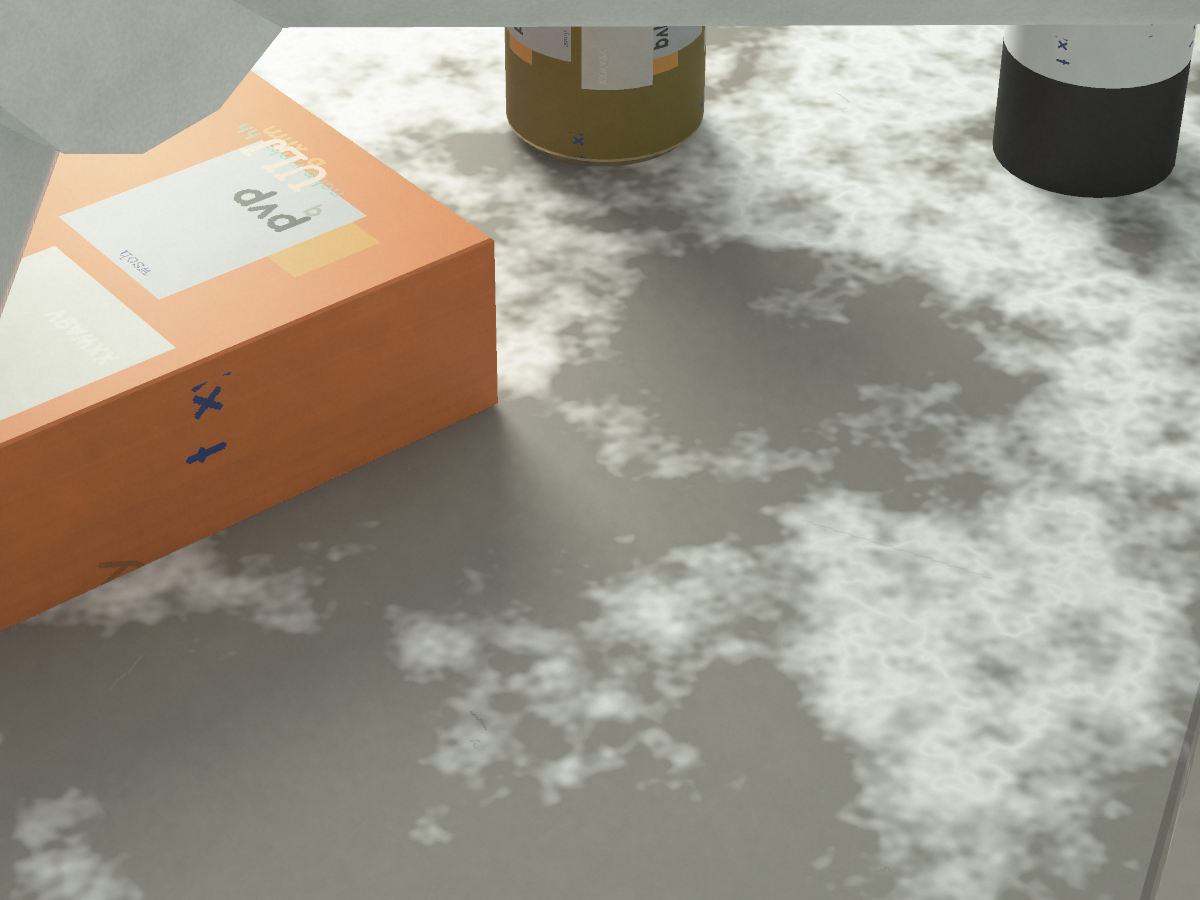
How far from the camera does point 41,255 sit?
734 millimetres

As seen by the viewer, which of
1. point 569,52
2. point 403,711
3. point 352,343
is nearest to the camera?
point 403,711

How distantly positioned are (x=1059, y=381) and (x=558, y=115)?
191mm

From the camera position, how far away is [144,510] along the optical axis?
0.707m

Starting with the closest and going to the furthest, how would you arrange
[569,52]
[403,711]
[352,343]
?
[403,711] → [352,343] → [569,52]

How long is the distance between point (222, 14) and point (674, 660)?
295 mm

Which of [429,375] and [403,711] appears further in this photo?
[429,375]

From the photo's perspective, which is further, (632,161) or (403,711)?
(632,161)

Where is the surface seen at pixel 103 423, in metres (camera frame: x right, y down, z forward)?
(-0.125, -0.007, 0.684)

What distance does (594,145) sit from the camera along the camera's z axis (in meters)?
0.874

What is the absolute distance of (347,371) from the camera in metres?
0.731

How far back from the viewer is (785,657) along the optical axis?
2.264ft

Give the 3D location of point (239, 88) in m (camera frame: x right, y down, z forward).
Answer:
(-0.108, -0.108, 0.808)

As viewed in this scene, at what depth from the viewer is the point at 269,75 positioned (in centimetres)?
93.0

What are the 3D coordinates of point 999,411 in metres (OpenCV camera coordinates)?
(0.115, -0.011, 0.776)

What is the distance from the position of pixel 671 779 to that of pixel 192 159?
0.798 feet

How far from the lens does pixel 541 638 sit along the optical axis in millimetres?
695

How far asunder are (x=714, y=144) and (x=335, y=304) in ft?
0.713

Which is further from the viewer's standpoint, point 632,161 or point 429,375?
point 632,161

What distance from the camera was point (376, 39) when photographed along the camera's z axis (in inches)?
37.45

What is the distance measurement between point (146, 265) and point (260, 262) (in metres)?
0.031

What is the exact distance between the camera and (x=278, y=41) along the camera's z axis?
3.116 feet

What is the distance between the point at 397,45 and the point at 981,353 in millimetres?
262
